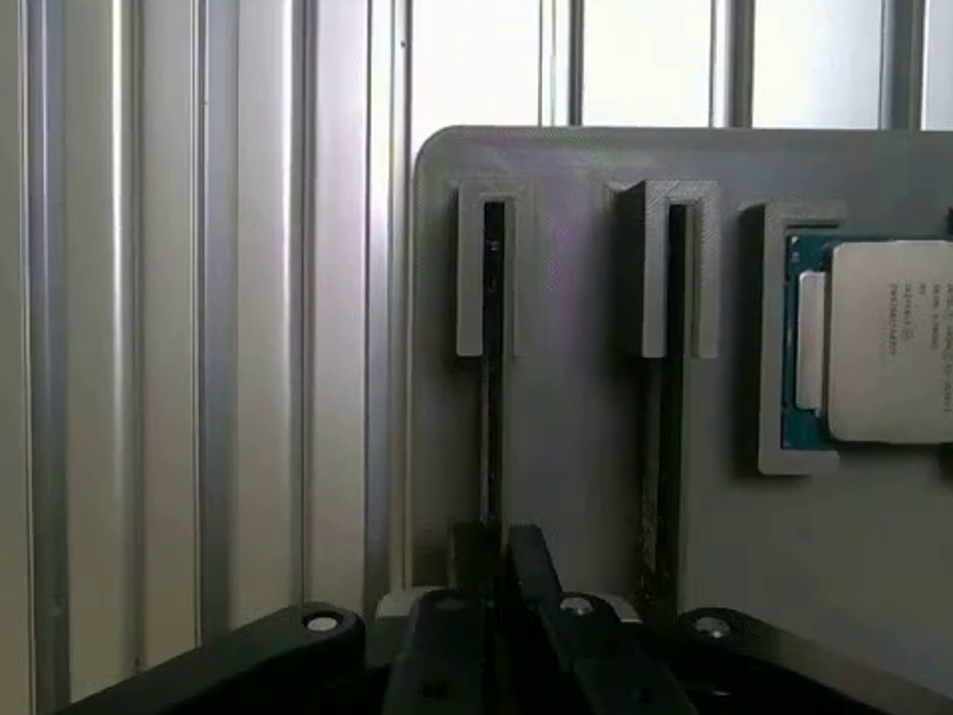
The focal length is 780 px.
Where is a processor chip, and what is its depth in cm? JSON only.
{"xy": [918, 306], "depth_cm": 16.0}
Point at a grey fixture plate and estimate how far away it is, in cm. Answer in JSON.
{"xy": [922, 565], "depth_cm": 17.6}
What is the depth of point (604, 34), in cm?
18.1
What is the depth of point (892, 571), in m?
0.18
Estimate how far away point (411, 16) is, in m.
0.18
